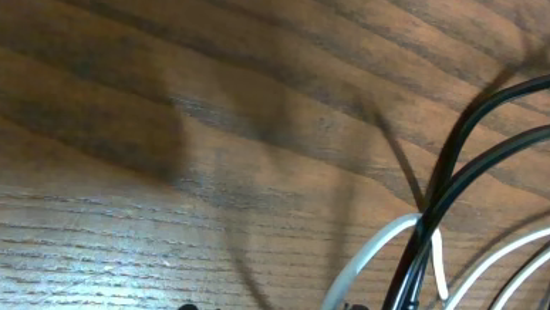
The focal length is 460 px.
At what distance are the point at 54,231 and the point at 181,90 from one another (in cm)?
4.6

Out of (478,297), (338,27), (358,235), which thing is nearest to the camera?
(338,27)

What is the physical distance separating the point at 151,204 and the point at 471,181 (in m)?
0.105

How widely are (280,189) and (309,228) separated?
0.016m

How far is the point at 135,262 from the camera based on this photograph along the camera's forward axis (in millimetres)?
120

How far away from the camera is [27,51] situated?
0.325 feet

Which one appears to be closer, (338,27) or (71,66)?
(71,66)

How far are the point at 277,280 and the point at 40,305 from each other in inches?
2.54

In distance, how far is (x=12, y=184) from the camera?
10.4 cm

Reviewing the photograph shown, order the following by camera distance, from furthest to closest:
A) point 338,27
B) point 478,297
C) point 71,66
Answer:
point 478,297 → point 338,27 → point 71,66

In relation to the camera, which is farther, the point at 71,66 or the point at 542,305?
the point at 542,305

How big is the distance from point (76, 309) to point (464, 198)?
0.126 meters

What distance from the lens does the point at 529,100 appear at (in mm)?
158

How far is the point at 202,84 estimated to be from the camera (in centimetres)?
11.5

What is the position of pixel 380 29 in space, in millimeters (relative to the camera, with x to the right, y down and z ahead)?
(29, -35, 130)

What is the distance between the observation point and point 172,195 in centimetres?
11.9

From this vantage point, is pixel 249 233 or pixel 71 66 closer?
pixel 71 66

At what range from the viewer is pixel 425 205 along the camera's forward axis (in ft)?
0.502

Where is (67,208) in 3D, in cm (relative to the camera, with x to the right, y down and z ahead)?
(-5.0, 1.3, 11.0)

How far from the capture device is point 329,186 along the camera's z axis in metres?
0.137

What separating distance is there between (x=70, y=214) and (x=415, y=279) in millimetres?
111

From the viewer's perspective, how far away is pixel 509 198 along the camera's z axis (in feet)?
0.546

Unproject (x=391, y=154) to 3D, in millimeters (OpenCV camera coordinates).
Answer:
(36, 0, 142)
